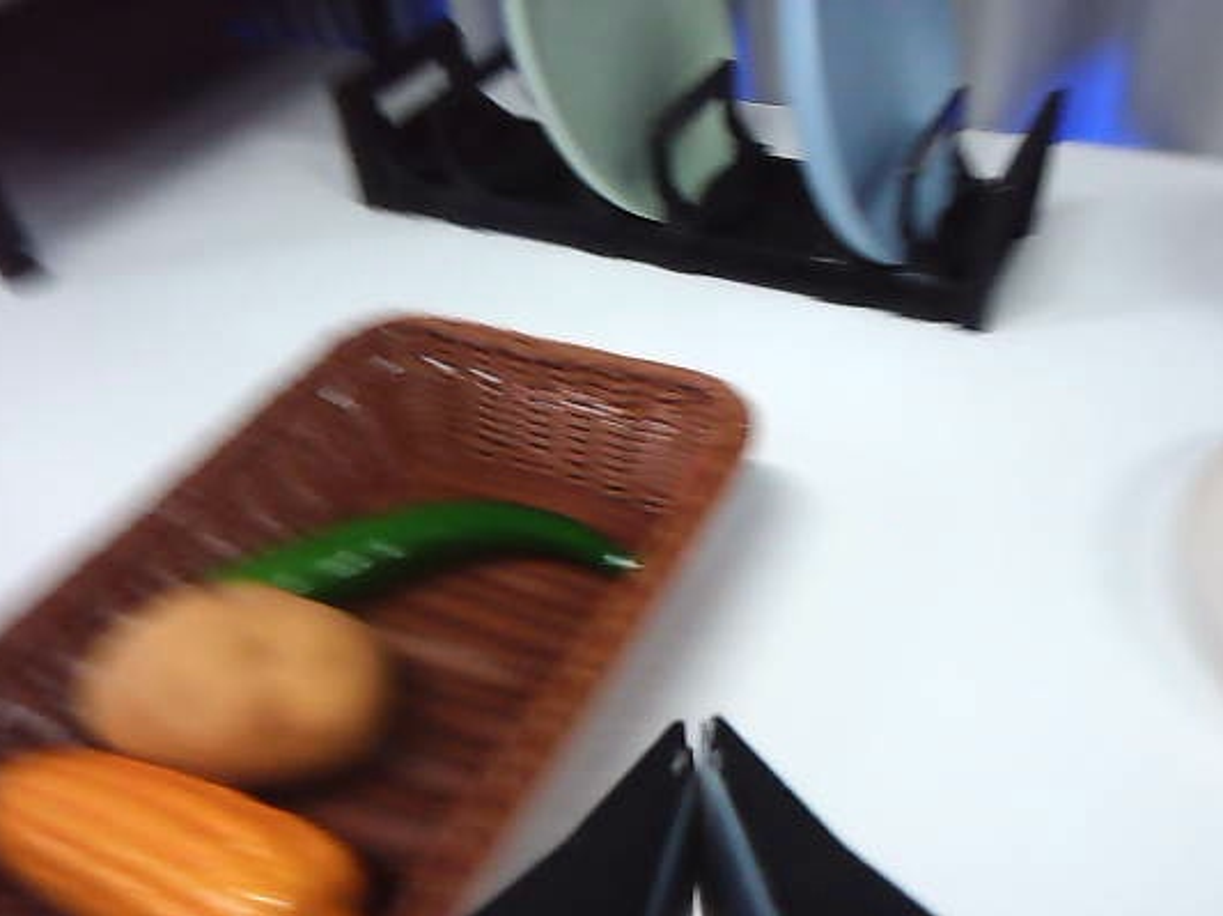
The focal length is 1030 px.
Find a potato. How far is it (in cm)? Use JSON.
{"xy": [235, 680], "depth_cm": 31.3}
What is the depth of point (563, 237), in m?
0.63
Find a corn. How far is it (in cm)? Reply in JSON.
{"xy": [166, 852], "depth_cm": 28.3}
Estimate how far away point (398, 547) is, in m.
0.39
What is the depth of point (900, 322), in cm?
56.9
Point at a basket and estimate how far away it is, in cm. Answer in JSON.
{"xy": [480, 648], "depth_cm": 39.4}
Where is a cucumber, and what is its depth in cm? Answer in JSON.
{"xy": [418, 554], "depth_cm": 39.7}
